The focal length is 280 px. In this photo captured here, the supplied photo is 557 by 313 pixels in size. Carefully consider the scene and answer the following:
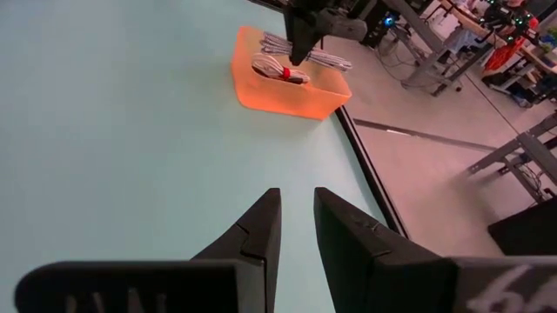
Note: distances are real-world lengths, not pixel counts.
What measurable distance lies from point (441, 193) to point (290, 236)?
2.180 m

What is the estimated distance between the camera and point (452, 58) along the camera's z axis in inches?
120.57

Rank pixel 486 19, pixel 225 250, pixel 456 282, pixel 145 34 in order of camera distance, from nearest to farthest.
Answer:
pixel 456 282, pixel 225 250, pixel 145 34, pixel 486 19

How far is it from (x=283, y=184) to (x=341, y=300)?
292 mm

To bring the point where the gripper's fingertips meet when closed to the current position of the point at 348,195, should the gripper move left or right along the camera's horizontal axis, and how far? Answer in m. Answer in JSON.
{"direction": "right", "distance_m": 0.095}

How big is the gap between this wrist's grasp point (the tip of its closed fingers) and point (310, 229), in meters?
0.247

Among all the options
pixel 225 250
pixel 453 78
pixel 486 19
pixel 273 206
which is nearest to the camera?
pixel 225 250

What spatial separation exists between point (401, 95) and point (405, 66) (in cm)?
67.0

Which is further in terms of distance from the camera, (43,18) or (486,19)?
(486,19)

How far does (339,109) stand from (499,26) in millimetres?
3180

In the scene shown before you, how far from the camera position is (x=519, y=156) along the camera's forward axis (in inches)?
97.40

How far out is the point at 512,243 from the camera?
191.1cm

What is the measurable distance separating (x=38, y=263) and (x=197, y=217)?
0.127 metres

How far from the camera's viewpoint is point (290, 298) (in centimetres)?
27.9

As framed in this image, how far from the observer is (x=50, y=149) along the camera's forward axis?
26.6 centimetres

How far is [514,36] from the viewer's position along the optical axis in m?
2.726

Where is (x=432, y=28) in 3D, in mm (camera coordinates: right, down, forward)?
(1716, -1377, 3058)

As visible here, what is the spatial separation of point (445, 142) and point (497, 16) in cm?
129.9

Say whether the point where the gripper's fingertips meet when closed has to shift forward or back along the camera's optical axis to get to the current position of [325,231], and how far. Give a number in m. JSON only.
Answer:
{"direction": "back", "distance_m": 0.021}

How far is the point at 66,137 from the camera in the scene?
280mm

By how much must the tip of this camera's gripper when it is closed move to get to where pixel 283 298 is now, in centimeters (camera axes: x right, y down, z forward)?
(-0.3, 12.5, 16.7)

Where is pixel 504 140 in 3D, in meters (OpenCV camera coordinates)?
(2.695, -0.153, 3.277)

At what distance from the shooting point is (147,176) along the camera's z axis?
293 mm

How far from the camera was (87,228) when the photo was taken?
0.787ft

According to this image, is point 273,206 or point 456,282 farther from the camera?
point 273,206

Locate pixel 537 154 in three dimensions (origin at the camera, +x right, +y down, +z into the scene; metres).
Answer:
(1.966, 0.007, 2.088)

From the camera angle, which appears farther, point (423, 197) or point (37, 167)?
point (423, 197)
